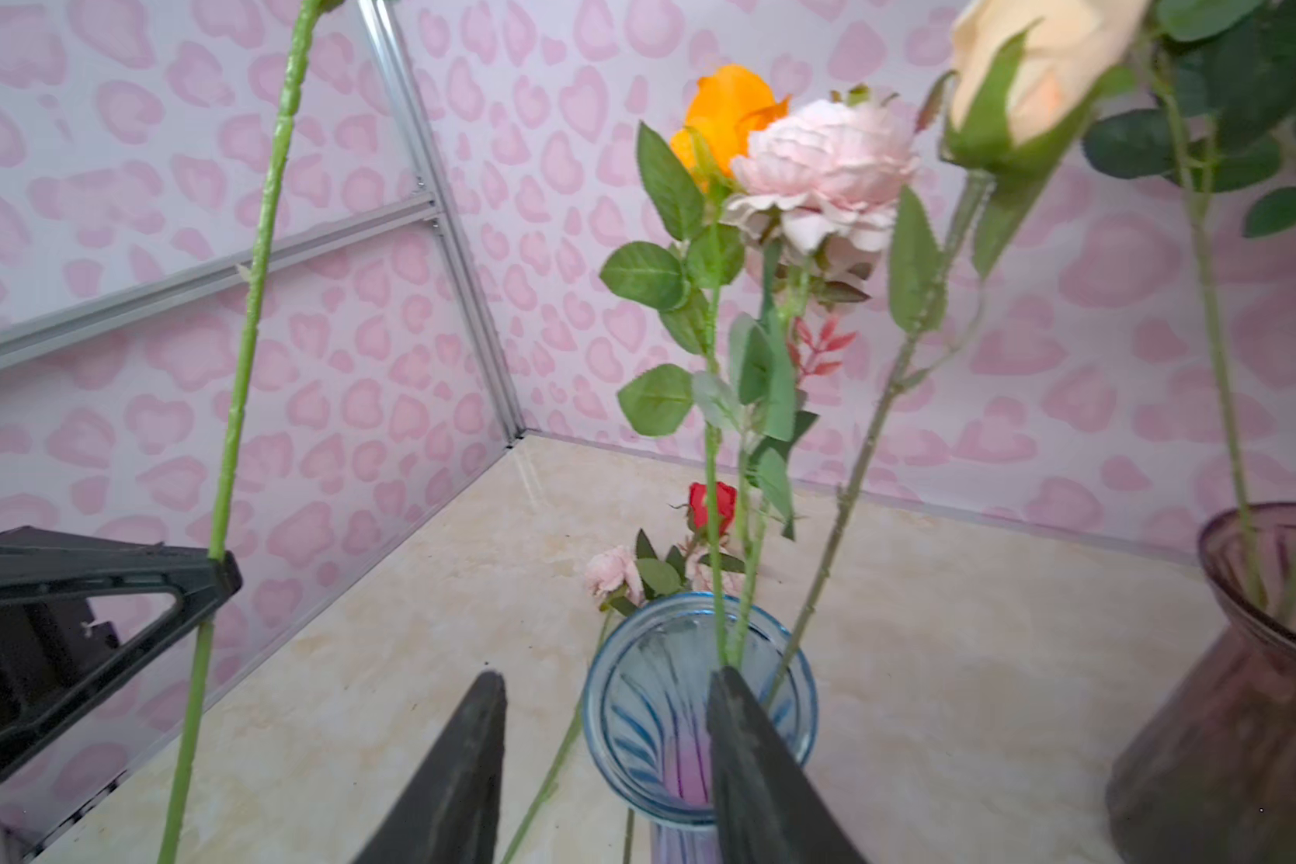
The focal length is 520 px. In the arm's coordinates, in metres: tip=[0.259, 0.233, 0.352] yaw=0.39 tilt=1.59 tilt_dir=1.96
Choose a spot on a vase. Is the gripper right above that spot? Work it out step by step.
Vase: at (651, 671)
Where the gripper would land: below the image
Error right in the image ~ -0.008 m
Error up in the image ~ 0.115 m
Image right, in the arm's axes = (cos(yaw), sin(yaw)) = (cos(0.39), sin(0.39)) = (0.925, 0.380)
Image up, in the arm's axes = (-sin(yaw), cos(yaw)) = (-0.380, 0.925)
Move = error right * image right + error up * image up = -0.008 * (0.925, 0.380) + 0.115 * (-0.380, 0.925) = (-0.051, 0.103) m
New position = tip + move = (0.259, 0.233) + (-0.051, 0.103) = (0.208, 0.336) m
Length of the move = sqrt((-0.051)**2 + 0.103**2) = 0.115 m
Lined up (within 0.02 m)? 0.115 >= 0.02, so no
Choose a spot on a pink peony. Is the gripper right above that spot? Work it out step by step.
Pink peony: at (827, 167)
Where the gripper would land: below the image
Error right in the image ~ 0.101 m
Error up in the image ~ 0.143 m
Image right, in the arm's axes = (cos(yaw), sin(yaw)) = (cos(0.39), sin(0.39)) = (0.925, 0.380)
Image up, in the arm's axes = (-sin(yaw), cos(yaw)) = (-0.380, 0.925)
Move = error right * image right + error up * image up = 0.101 * (0.925, 0.380) + 0.143 * (-0.380, 0.925) = (0.039, 0.171) m
New position = tip + move = (0.259, 0.233) + (0.039, 0.171) = (0.298, 0.404) m
Length of the move = sqrt(0.039**2 + 0.171**2) = 0.175 m
Lined up (within 0.02 m)? 0.175 >= 0.02, so no
